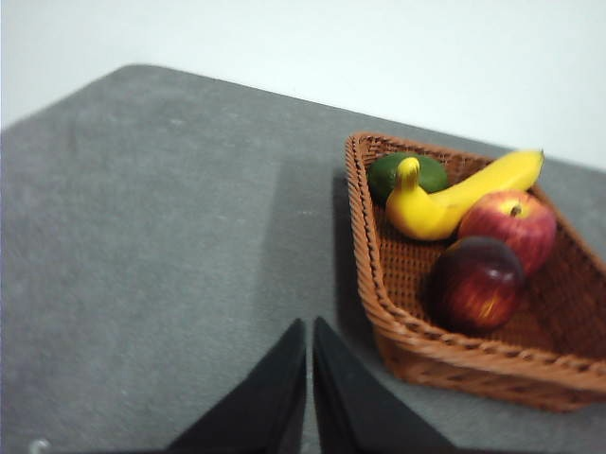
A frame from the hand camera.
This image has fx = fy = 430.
Judging by the photo, is the green fruit seen at (382, 170) more to the left or more to the right than the red apple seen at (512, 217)? Return JSON.
Answer: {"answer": "left"}
In the image, should the wicker basket seen at (543, 361) move up or down to reach the red apple? Return JSON.
Answer: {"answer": "up"}
In screen terms, is the wicker basket seen at (543, 361) up or down from the green fruit seen at (382, 170)? Return JSON.
Answer: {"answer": "down"}
Does the wicker basket seen at (543, 361) lie closer to the camera than the red apple, or farther from it? Return JSON.
Answer: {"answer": "closer"}
Would going 20 cm forward leave the gripper's fingertips short of the green fruit seen at (382, 170)? Return JSON.
Answer: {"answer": true}
Which lateral side of the fingertips, as seen in the photo, is the wicker basket seen at (543, 361) on? Return JSON.
Answer: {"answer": "right"}
